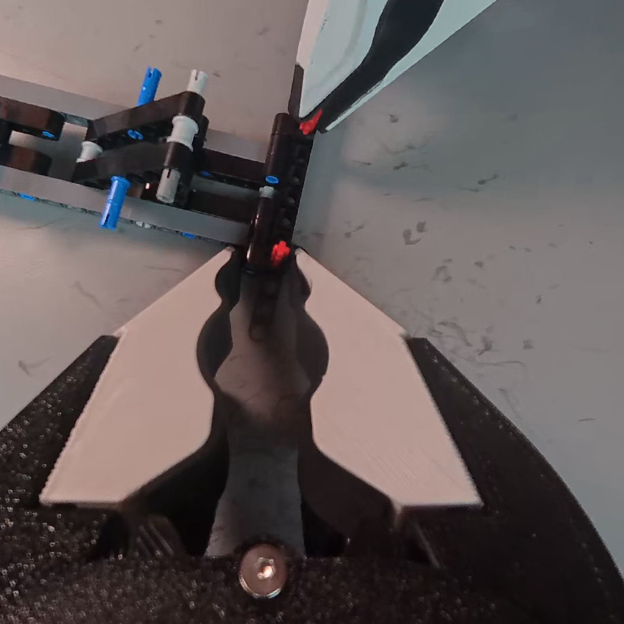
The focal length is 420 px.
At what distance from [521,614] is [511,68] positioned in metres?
0.184

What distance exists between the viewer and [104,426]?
72mm

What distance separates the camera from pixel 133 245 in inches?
5.91

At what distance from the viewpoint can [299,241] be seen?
155mm

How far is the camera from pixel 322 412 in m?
0.079

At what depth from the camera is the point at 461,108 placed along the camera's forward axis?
0.553ft

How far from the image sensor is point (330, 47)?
117 millimetres

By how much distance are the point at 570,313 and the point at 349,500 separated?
0.408 ft

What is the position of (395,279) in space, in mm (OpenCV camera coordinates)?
(28, -12, 156)

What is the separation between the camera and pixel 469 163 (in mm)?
165

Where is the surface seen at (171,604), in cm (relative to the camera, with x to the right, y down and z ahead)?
(-1.6, 3.4, 4.8)

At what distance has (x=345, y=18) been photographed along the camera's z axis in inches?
4.37

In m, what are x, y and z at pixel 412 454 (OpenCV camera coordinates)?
(0.016, 0.024, 0.073)

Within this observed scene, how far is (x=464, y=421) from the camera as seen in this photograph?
0.263 ft
